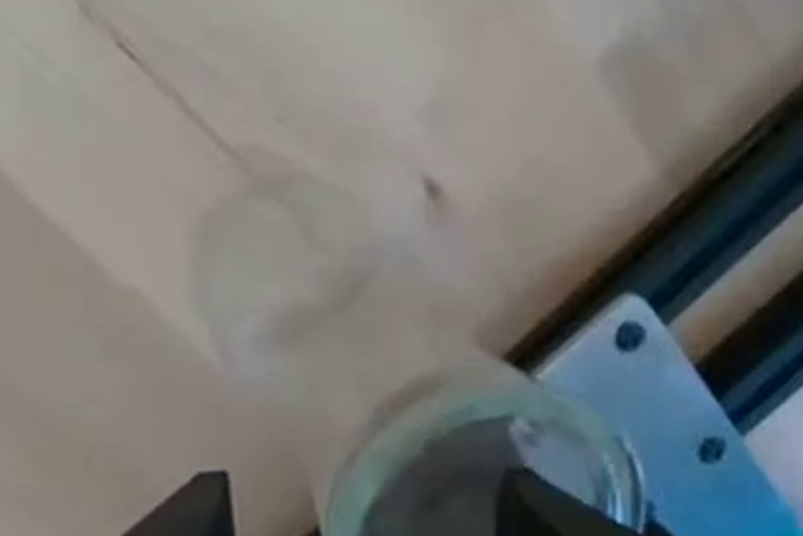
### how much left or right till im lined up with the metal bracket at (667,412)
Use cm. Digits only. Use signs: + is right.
+10.4

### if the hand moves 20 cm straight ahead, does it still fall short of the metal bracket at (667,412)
No.

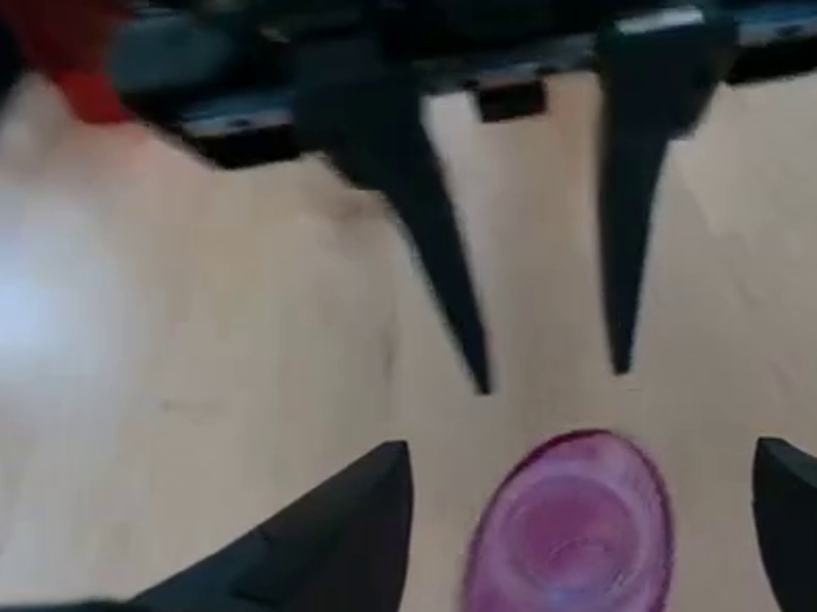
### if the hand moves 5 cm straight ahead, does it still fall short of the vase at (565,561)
No.

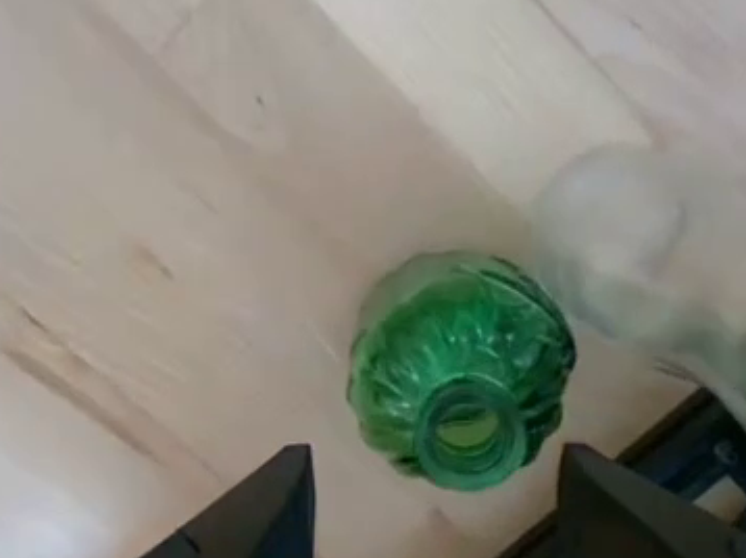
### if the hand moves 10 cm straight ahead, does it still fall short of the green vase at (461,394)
No.

